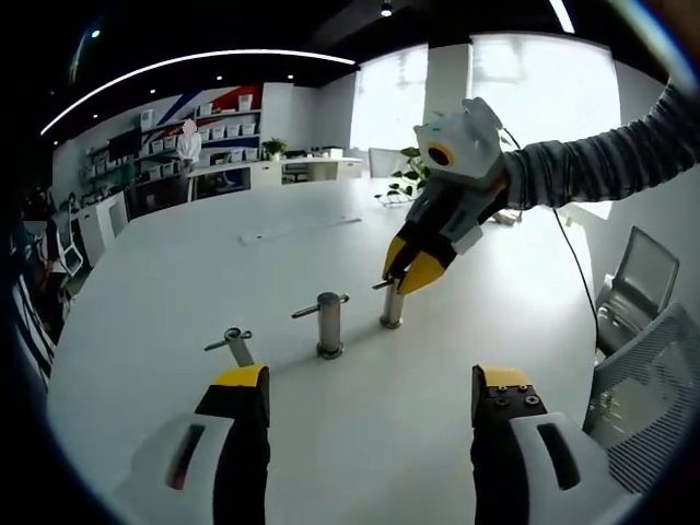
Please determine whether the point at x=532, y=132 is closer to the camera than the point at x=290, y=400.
No.
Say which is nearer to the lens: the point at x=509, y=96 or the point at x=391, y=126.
The point at x=509, y=96.
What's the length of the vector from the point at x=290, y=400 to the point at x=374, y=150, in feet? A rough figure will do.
Approx. 6ft.
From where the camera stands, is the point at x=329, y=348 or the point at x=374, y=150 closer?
The point at x=329, y=348.
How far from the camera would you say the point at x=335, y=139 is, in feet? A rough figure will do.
Approx. 14ft.
